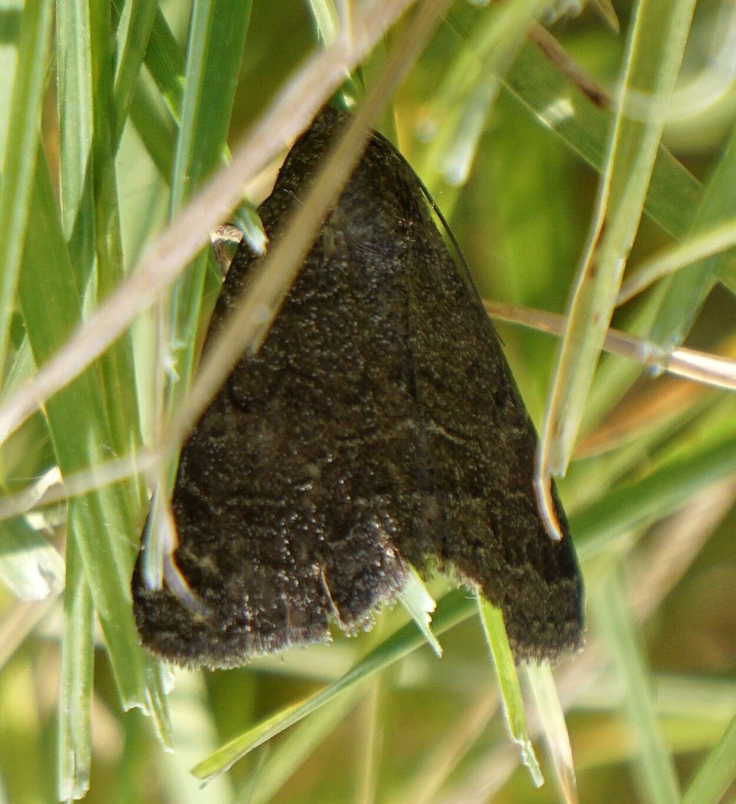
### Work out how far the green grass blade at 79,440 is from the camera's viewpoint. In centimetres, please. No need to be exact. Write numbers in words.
Three centimetres

